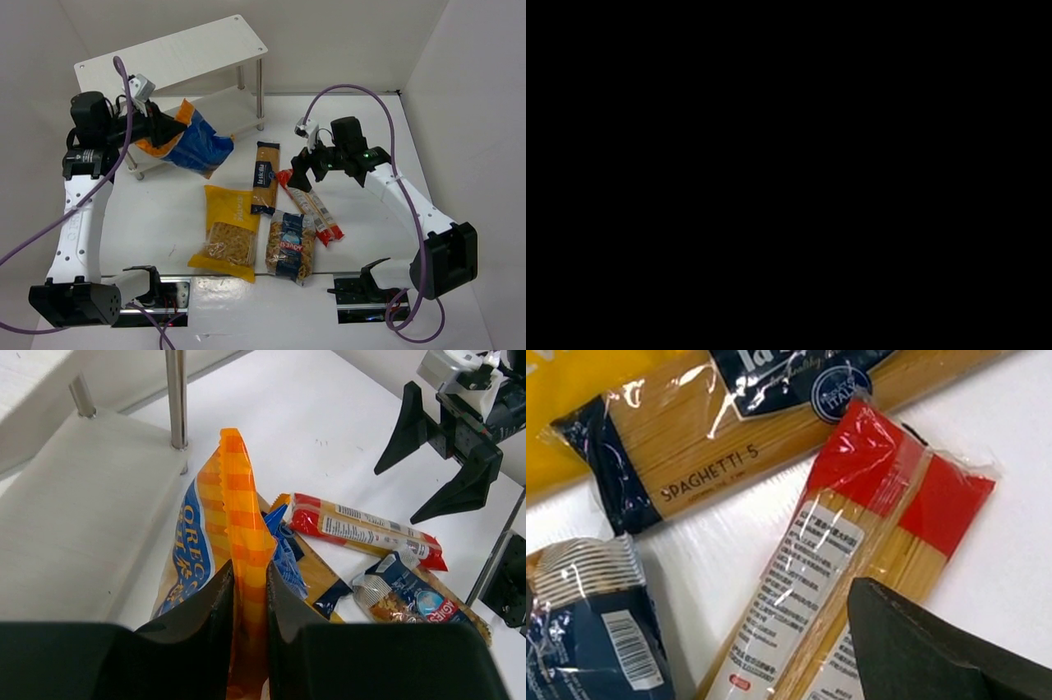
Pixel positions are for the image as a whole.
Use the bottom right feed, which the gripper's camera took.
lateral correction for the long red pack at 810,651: Right.
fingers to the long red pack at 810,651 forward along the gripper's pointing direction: 4.8 cm.
